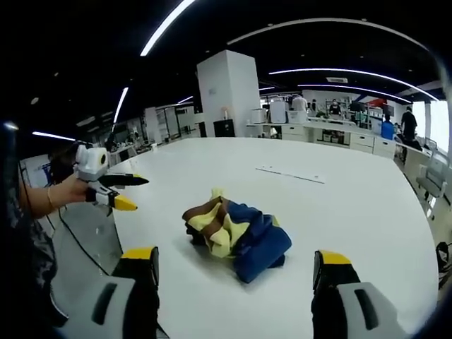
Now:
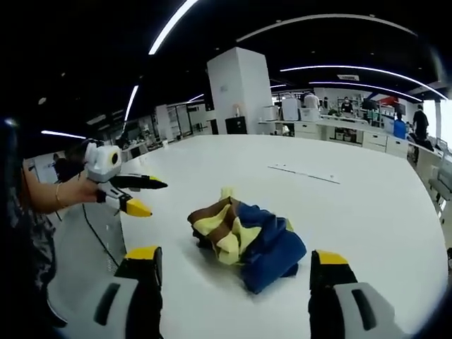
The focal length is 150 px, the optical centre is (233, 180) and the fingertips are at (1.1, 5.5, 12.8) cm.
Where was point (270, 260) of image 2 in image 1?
[259, 252]
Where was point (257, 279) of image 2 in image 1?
[248, 269]
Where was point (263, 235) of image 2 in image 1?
[251, 230]
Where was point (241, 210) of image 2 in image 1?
[230, 208]
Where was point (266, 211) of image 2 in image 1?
[253, 208]
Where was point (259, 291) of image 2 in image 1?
[250, 280]
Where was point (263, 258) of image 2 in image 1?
[252, 250]
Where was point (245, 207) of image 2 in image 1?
[234, 205]
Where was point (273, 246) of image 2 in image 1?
[261, 239]
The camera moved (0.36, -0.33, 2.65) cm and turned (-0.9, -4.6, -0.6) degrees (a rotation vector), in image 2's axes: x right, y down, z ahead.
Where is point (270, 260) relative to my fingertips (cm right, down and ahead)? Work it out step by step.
In image 1: (259, 252)
Lens distortion: too large to triangulate
Depth by eye ≈ 18.7 cm
Right of the camera ≈ 5.3 cm
Down from the camera ≈ 11.4 cm
Offset = (right, down, depth) - fingertips = (5.3, 11.4, 18.7) - (1.1, 5.5, 12.8) = (4.2, 5.9, 5.9) cm
If I closed now, would that point be between the fingertips? no
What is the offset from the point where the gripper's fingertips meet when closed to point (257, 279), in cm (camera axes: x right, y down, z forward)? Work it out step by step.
In image 1: (248, 269)
Lens distortion: too large to triangulate
Depth by eye ≈ 17.2 cm
Right of the camera ≈ 3.3 cm
Down from the camera ≈ 13.6 cm
Offset = (right, down, depth) - fingertips = (3.3, 13.6, 17.2) - (1.1, 5.5, 12.8) = (2.2, 8.1, 4.4) cm
If I closed now, would that point be between the fingertips? no
